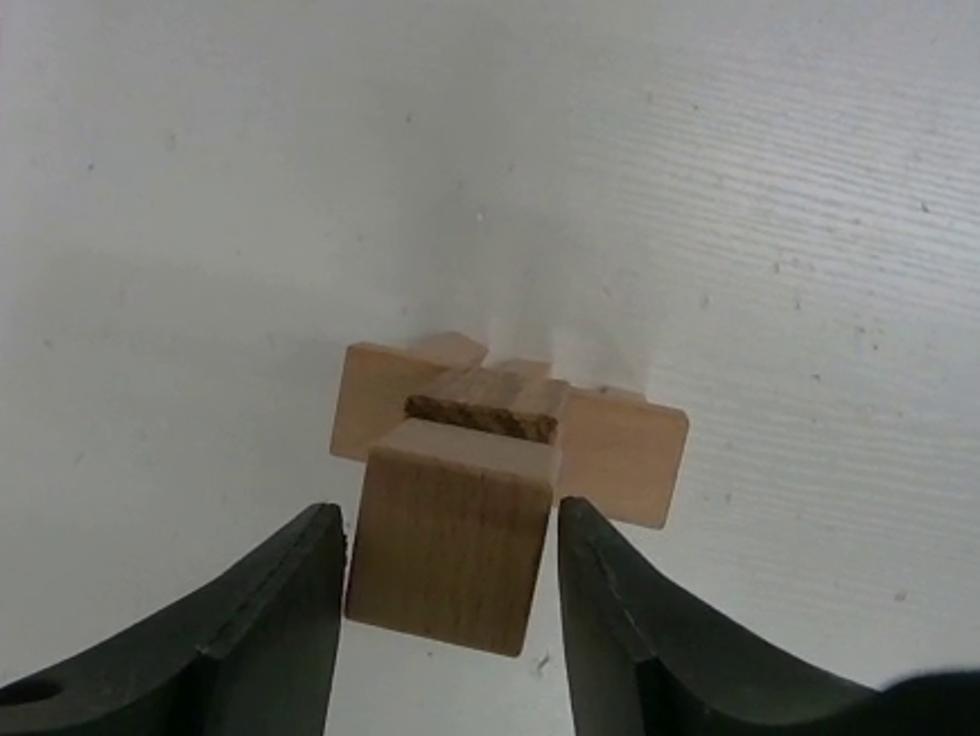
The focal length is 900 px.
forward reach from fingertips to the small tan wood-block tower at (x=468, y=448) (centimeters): 1.0
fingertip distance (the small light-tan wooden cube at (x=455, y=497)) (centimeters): 1.1
